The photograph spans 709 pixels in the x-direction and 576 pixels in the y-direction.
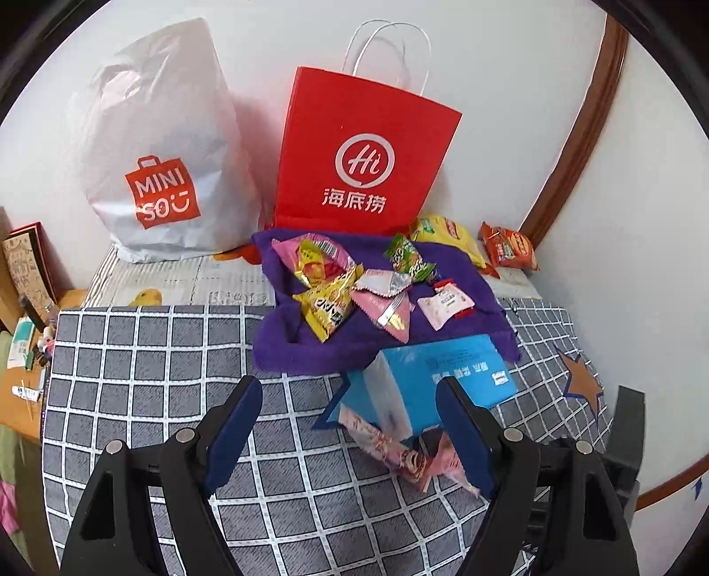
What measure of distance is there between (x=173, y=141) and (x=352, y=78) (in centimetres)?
21.5

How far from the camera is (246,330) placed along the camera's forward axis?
283 mm

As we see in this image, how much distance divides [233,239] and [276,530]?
0.36 m

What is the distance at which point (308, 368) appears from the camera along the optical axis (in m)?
0.27

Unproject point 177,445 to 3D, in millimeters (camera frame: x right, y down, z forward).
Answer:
(-52, 41, 62)

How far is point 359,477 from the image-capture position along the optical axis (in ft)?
0.70

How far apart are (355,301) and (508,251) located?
0.48 meters

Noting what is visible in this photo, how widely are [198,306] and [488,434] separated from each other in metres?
0.30

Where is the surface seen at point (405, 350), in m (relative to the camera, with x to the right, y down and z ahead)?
(0.053, 0.041, 0.256)

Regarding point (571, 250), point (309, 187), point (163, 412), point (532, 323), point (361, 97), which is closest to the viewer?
point (163, 412)

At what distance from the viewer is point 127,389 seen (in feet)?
0.65

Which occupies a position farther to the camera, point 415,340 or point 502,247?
point 502,247

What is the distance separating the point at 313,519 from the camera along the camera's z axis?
17.8 cm

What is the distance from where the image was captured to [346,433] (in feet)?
0.79

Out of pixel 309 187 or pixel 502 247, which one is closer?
pixel 309 187

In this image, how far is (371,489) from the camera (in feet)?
0.68

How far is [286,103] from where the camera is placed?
32.5 cm
